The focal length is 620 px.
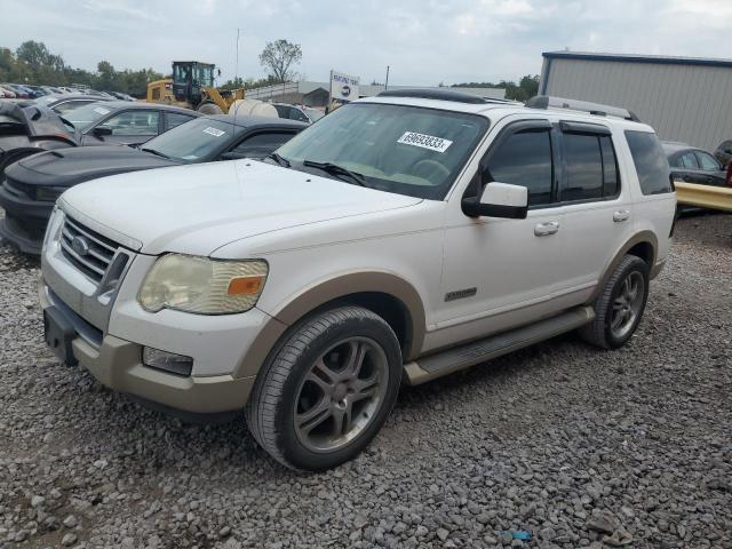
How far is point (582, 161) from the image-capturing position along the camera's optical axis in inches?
167

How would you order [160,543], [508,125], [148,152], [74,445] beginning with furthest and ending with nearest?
[148,152] > [508,125] > [74,445] > [160,543]

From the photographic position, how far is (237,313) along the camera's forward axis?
8.28ft

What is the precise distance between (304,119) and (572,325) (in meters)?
17.9

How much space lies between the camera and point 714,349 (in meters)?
5.26

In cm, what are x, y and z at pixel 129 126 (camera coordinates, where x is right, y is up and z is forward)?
(-339, 212, 891)

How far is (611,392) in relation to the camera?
167 inches

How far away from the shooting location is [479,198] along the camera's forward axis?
10.9ft

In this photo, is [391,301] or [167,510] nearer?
[167,510]

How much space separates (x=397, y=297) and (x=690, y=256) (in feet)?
25.6

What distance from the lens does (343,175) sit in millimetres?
3557

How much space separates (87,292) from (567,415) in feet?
9.28

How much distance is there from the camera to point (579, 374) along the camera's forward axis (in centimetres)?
452

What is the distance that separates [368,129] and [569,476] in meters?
2.31

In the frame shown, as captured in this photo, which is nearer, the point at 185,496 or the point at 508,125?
the point at 185,496

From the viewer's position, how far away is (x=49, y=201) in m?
5.20

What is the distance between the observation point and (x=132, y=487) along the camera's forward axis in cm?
282

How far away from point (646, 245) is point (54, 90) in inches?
1780

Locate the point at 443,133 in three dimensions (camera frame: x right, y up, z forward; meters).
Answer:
(0.45, 0.83, 3.65)

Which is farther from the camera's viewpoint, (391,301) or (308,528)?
(391,301)

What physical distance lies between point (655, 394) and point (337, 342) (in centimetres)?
261

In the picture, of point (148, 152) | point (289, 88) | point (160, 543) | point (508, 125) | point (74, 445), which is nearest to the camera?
point (160, 543)

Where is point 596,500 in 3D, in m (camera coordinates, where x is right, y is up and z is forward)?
(1.11, -1.09, 3.00)
